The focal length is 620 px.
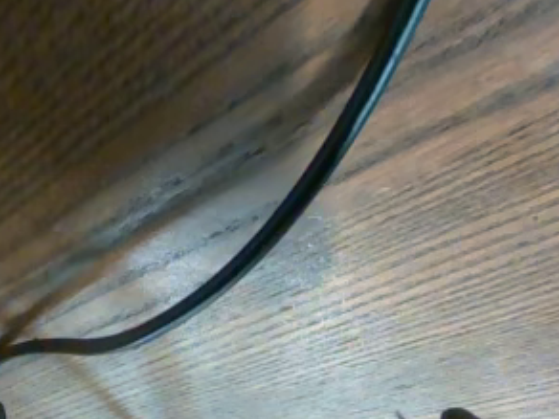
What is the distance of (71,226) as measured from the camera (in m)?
0.123

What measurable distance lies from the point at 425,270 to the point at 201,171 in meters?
0.044

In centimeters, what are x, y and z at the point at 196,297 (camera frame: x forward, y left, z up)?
(12.7, 1.7, -1.8)

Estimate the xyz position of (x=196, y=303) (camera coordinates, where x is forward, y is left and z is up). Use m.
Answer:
(0.128, 0.017, -0.019)

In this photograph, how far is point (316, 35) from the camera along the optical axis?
8.5 centimetres

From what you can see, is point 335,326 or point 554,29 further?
point 335,326

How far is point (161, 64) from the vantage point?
0.092 metres

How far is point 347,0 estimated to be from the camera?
0.081m

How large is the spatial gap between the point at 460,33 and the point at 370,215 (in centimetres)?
3.5

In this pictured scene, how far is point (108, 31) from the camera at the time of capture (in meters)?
0.089

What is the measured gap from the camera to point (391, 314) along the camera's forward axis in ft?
0.407

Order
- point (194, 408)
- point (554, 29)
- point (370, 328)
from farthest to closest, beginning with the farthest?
point (194, 408), point (370, 328), point (554, 29)

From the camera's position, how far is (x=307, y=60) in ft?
0.288

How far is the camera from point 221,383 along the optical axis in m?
0.155

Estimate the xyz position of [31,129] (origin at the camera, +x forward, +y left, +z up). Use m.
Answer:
(0.106, 0.044, 0.014)

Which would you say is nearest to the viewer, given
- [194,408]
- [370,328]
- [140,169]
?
[140,169]

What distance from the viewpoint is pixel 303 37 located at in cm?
8.5

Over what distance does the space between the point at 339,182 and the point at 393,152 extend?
0.011m

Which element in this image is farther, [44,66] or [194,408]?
[194,408]

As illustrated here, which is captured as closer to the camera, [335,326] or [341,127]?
[341,127]

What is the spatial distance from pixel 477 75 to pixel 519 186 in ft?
0.069

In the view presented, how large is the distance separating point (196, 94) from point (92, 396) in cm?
11.4

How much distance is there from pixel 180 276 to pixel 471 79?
70mm
